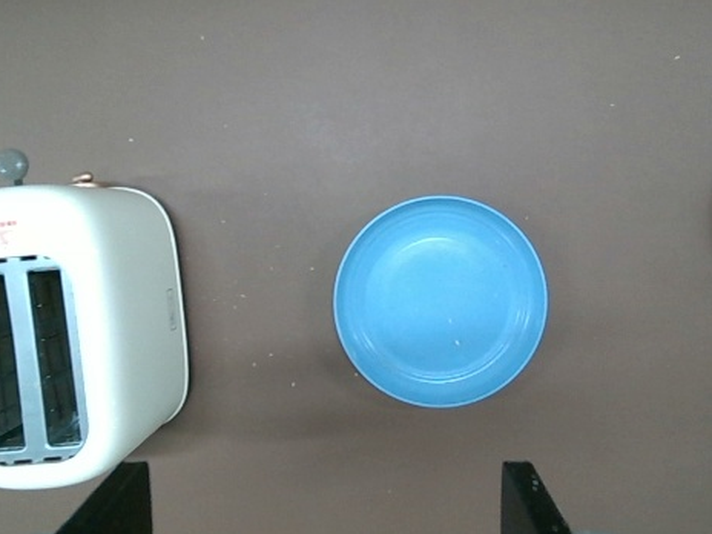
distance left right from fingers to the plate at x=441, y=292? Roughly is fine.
That's 81 millimetres to the right.
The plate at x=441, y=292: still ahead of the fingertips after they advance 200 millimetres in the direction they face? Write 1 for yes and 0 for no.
1
